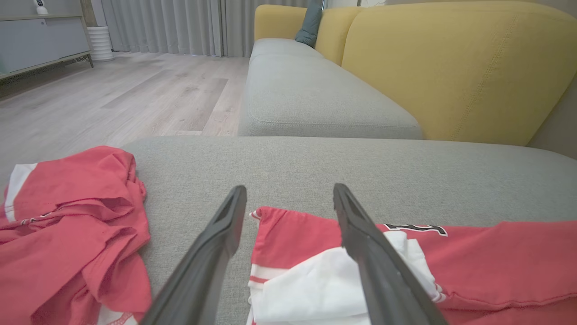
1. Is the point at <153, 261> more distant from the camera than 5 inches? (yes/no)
Yes.
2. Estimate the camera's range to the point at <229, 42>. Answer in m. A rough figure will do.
3.25 metres.
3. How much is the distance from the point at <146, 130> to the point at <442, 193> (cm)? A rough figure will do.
137 centimetres.
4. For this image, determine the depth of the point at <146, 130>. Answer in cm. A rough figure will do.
121 centimetres.
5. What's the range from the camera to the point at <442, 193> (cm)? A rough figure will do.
30 centimetres.
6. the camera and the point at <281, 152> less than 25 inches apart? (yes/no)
Yes.
